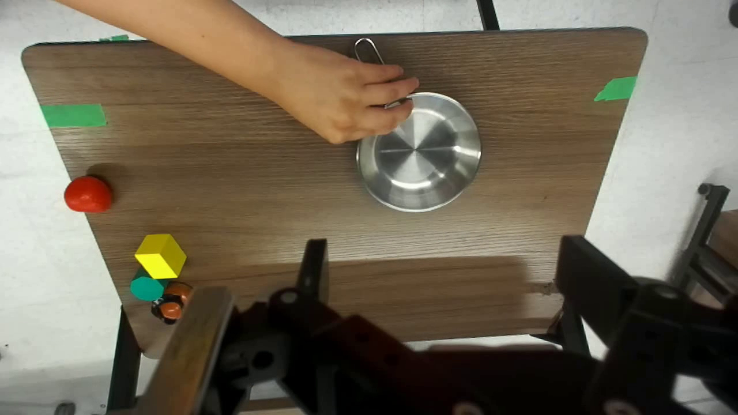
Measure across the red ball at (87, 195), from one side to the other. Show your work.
Real size: about 3.9 cm
Edges: (87, 176), (87, 212)
Size in pixels = 212 - 176 = 36 px
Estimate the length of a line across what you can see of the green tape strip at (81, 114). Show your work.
Real size: about 5.9 cm
Edges: (44, 116), (104, 114)
Size in pixels = sqrt((104 - 44)^2 + (116 - 114)^2) = 60 px
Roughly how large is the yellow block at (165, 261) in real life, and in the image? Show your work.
Real size: about 6.0 cm
Edges: (145, 237), (177, 276)
Size in pixels = sqrt((177 - 145)^2 + (276 - 237)^2) = 50 px
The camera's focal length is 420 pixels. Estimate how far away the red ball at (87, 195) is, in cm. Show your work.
Distance from the camera = focal length * real size / size in pixels = 420 * 3.9 / 36 = 45.5 cm
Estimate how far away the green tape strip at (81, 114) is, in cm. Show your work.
Distance from the camera = focal length * real size / size in pixels = 420 * 5.9 / 60 = 41.3 cm
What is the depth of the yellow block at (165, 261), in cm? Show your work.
Distance from the camera = focal length * real size / size in pixels = 420 * 6.0 / 50 = 50.4 cm
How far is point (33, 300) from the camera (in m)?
1.402
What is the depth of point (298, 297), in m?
0.115
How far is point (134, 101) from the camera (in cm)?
43.1
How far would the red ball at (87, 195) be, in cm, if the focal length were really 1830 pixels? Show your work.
Distance from the camera = focal length * real size / size in pixels = 1830 * 3.9 / 36 = 198.2 cm
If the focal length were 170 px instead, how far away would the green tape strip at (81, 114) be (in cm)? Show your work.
Distance from the camera = focal length * real size / size in pixels = 170 * 5.9 / 60 = 16.7 cm
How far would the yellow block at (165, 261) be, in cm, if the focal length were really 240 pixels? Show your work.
Distance from the camera = focal length * real size / size in pixels = 240 * 6.0 / 50 = 28.8 cm
